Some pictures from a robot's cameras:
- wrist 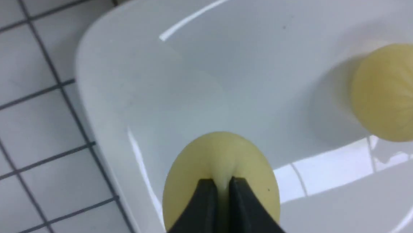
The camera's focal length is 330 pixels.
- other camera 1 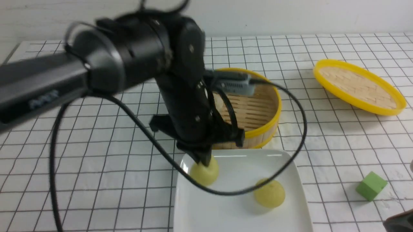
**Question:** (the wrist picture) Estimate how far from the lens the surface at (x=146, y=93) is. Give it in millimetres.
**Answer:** 209 mm

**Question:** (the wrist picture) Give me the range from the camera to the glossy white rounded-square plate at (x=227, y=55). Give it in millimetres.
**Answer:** 214 mm

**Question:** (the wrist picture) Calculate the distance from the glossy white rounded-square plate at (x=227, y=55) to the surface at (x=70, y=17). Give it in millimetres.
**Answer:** 101 mm

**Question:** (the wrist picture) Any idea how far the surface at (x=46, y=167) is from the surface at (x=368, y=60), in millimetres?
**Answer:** 222 mm

